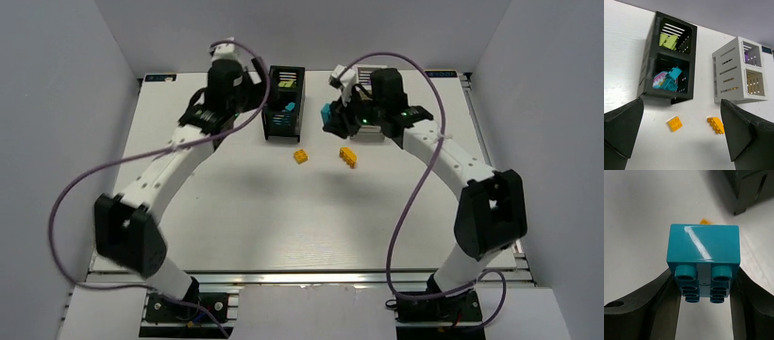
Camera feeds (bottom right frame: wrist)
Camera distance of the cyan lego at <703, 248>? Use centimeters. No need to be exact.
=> approx. 9 centimeters
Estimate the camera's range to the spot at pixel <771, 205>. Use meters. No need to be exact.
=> approx. 0.34 meters
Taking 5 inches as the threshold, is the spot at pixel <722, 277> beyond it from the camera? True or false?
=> false
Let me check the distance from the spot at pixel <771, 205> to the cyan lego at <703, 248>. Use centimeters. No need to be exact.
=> approx. 29 centimeters
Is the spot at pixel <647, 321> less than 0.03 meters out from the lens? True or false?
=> false
